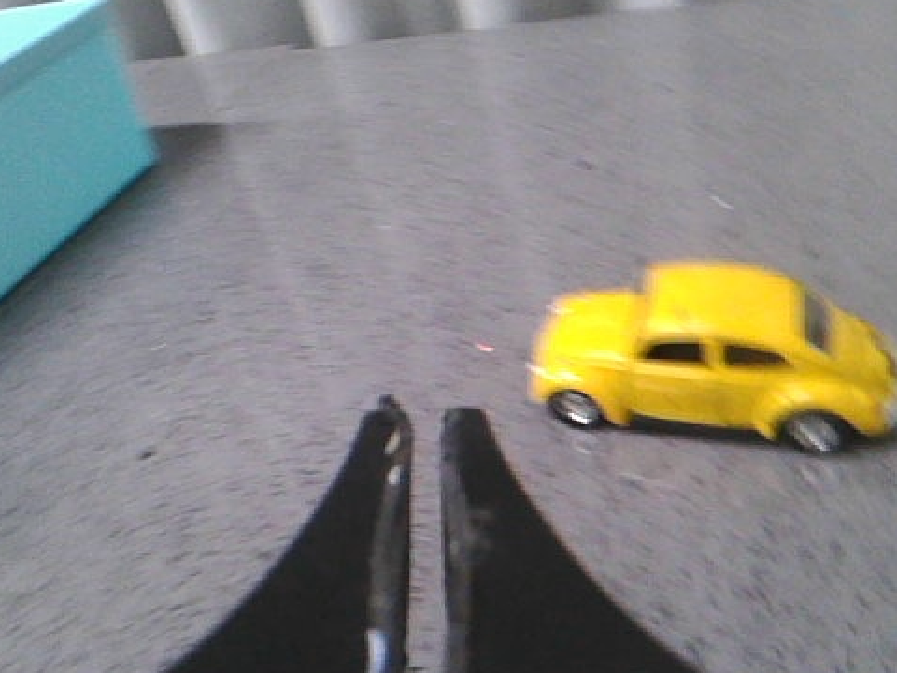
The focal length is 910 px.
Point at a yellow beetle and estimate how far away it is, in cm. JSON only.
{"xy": [731, 346], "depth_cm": 26.4}
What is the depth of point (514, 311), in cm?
35.7
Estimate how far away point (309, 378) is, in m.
0.349
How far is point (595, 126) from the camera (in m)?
0.485
